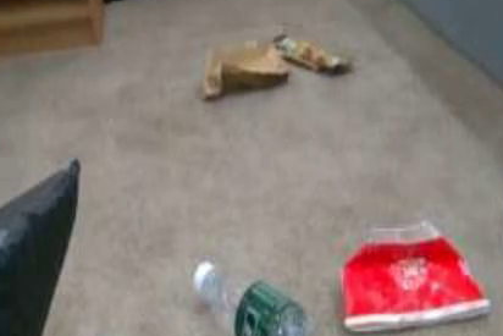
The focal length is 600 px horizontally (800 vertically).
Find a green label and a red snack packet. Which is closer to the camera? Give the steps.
Green label: at (263, 306), depth ≈ 63.9 cm
Red snack packet: at (409, 281), depth ≈ 70.9 cm
Comparison: 63.9 < 70.9
Closer to the camera: green label
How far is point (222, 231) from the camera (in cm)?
86.6
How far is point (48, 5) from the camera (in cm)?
152.3
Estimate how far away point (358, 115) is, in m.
1.13
